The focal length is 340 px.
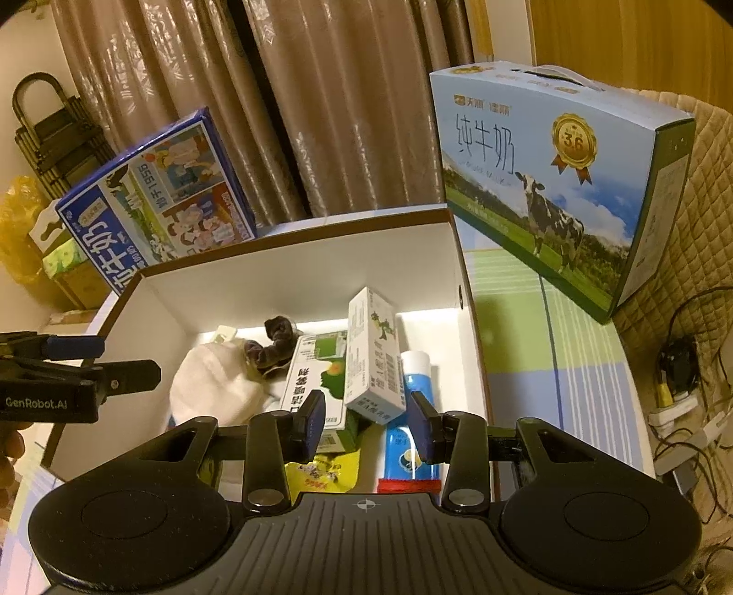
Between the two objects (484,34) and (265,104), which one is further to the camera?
(265,104)

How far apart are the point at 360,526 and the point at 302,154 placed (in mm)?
1441

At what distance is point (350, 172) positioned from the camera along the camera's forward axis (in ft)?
4.42

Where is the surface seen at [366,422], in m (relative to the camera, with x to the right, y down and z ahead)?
(0.000, 0.084, 0.264)

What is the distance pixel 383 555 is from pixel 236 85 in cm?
145.8

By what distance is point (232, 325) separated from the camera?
0.39 metres

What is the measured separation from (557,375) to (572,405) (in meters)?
0.03

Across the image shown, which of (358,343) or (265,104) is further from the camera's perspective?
(265,104)

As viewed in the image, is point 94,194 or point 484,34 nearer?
point 94,194

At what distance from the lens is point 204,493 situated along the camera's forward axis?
2.14 inches

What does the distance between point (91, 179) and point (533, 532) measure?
573 mm

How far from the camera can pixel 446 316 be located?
0.34 meters

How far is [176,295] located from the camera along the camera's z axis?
35.4 centimetres

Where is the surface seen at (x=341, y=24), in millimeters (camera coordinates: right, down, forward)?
(-85, -1024, 873)

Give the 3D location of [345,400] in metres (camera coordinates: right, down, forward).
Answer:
(-0.015, 0.059, 0.238)

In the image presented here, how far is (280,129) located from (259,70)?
0.926 ft

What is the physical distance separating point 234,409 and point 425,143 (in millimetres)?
1209

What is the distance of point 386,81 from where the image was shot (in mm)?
1076

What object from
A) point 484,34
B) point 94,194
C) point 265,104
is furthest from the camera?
point 265,104

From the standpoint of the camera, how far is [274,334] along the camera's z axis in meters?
0.33

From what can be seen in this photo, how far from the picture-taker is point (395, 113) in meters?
1.17

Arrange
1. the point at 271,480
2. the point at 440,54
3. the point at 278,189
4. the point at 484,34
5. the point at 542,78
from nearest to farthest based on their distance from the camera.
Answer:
the point at 271,480 < the point at 542,78 < the point at 484,34 < the point at 440,54 < the point at 278,189

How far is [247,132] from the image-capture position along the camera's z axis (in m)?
1.22
